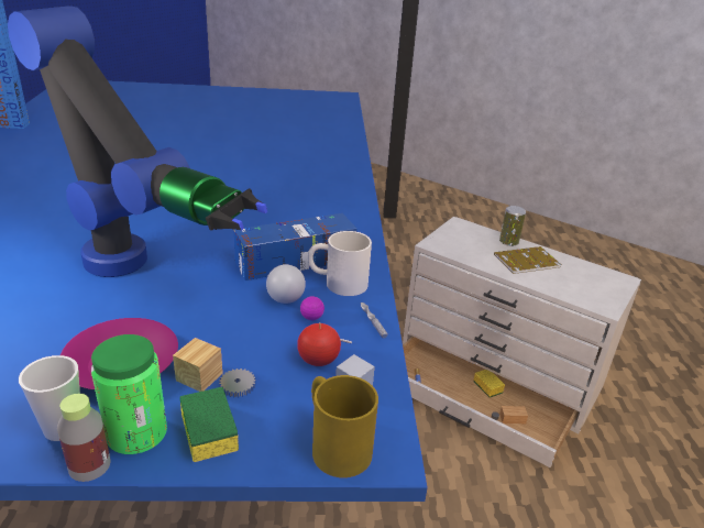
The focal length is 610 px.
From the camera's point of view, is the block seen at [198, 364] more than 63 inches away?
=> no
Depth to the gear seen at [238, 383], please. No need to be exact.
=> ~34 inches
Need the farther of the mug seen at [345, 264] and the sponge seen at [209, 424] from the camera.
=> the mug
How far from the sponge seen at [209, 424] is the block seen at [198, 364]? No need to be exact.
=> ~4 inches
